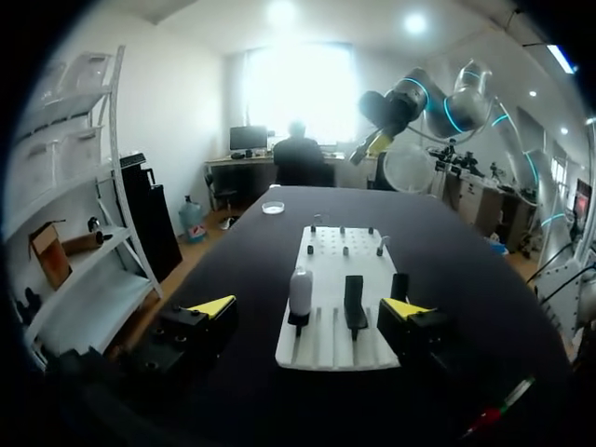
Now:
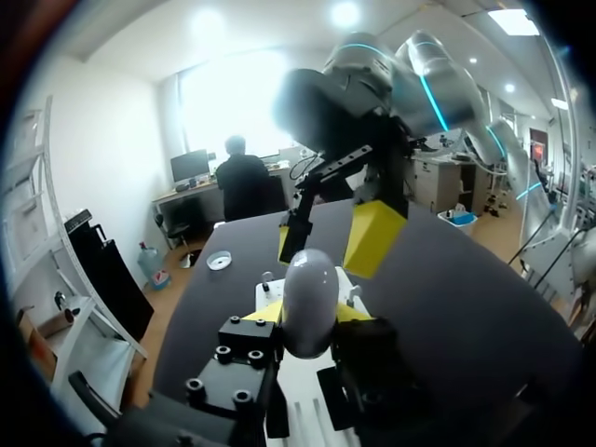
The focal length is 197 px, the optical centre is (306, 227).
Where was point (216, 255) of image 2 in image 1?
[271, 204]
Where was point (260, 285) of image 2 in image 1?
[308, 227]
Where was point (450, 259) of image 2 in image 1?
[468, 250]
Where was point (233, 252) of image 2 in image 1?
[286, 205]
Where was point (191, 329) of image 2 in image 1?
[237, 246]
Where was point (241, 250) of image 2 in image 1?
[294, 204]
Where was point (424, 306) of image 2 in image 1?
[438, 272]
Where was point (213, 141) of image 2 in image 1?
[274, 120]
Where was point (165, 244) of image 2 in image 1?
[208, 204]
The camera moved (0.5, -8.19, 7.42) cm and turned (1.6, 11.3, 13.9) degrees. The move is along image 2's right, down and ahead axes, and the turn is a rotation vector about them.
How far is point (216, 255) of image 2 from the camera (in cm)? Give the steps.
In image 1: (271, 204)
Lens distortion: too large to triangulate
Estimated depth ~ 44.8 cm
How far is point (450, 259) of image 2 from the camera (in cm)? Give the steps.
In image 1: (468, 250)
Lens distortion: too large to triangulate
Estimated depth ~ 31.0 cm
